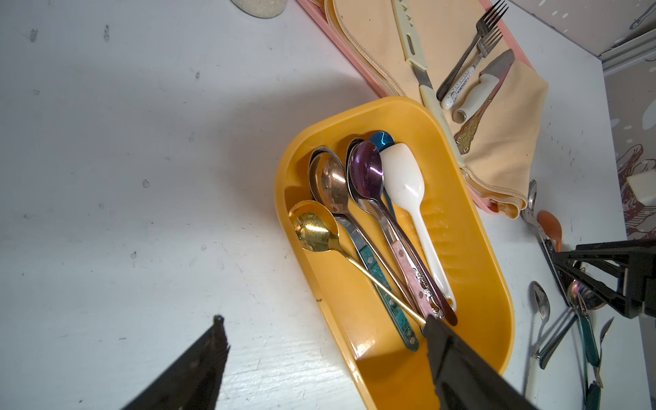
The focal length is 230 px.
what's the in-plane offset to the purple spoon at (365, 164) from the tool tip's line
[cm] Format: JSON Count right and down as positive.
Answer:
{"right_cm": 3.6, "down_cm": -2.1}
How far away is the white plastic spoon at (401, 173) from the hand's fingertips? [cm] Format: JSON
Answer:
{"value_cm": 17.4}
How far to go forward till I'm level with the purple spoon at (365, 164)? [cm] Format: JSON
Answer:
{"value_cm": 14.0}
